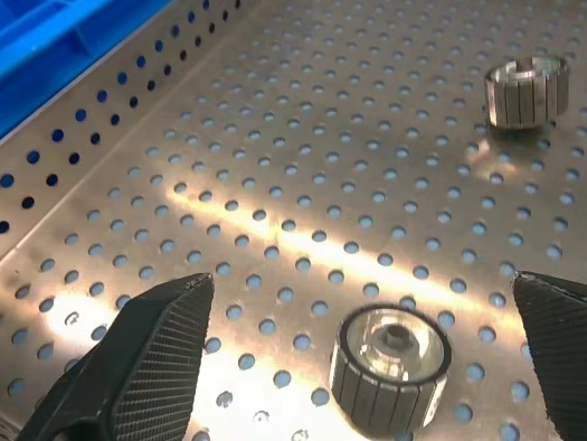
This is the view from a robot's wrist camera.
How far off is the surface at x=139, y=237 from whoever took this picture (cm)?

22.0 cm.

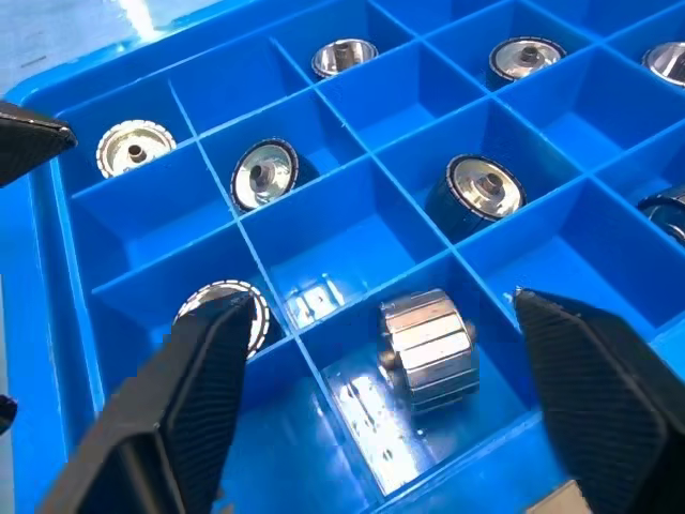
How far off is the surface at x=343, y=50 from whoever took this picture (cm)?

22.2 cm.

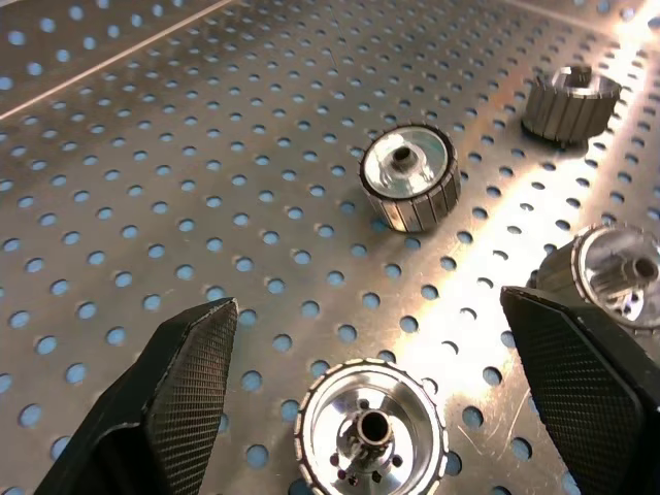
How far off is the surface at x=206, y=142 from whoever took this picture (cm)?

22.8 cm.

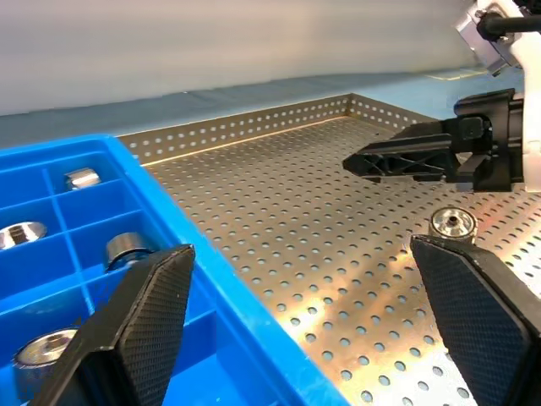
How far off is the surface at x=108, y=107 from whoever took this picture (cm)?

57.0 cm.

